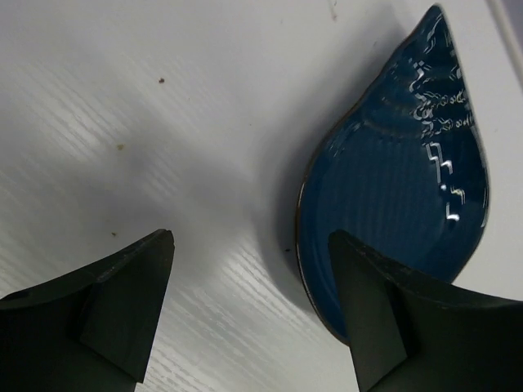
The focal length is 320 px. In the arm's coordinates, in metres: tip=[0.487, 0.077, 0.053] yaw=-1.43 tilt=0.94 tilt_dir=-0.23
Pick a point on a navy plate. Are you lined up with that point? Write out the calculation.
Navy plate: at (396, 175)
Spot straight below the gripper: (227, 227)
Error right in the picture ≈ 0.107 m
Error up in the picture ≈ 0.028 m
Picture right, in the arm's axes = (cos(yaw), sin(yaw)) = (cos(-1.43), sin(-1.43)) = (0.140, -0.990)
Picture up, in the arm's axes = (-sin(yaw), cos(yaw)) = (0.990, 0.140)
Move = error right * picture right + error up * picture up = 0.107 * (0.140, -0.990) + 0.028 * (0.990, 0.140) = (0.043, -0.102) m
New position = tip + move = (0.487, 0.077) + (0.043, -0.102) = (0.530, -0.025) m
Length of the move = sqrt(0.043^2 + (-0.102)^2) = 0.111 m
Lined up (within 0.02 m)? 0.111 >= 0.02, so no
